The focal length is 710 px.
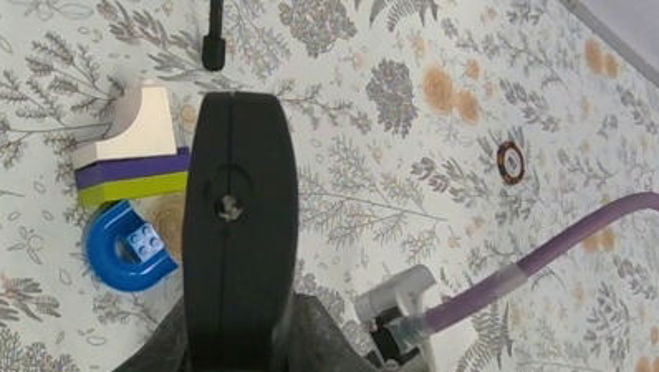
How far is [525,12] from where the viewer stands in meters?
0.73

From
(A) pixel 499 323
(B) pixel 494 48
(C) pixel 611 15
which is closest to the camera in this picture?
(A) pixel 499 323

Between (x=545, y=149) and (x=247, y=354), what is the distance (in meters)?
0.67

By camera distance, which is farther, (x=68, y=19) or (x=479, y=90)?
(x=479, y=90)

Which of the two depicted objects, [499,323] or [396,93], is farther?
[499,323]

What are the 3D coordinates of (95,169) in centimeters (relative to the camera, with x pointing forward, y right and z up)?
(36.1, -12.2, 0.9)

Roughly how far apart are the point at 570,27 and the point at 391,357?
0.60 m

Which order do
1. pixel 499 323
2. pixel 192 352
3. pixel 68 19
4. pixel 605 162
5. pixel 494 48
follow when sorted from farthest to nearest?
pixel 605 162, pixel 494 48, pixel 499 323, pixel 68 19, pixel 192 352

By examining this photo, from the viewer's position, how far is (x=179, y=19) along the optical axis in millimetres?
440

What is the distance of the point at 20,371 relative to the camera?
34.2cm

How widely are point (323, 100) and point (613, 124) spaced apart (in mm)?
450

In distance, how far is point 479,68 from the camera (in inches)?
25.99

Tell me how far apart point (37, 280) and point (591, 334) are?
0.57 metres

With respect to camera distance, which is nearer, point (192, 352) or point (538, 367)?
point (192, 352)

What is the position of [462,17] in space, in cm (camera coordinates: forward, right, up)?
(65.4, 11.7, 15.0)

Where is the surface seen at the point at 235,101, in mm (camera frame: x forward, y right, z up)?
(89, -12, 10)

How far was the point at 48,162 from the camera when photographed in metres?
0.37

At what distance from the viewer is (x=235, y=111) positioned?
0.09 metres

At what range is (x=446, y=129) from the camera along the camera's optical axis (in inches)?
24.16

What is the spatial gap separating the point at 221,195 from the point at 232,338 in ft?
0.06

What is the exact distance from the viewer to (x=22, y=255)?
0.35 meters

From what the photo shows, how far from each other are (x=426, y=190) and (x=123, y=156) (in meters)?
0.29

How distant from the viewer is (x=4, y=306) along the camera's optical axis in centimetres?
34.1
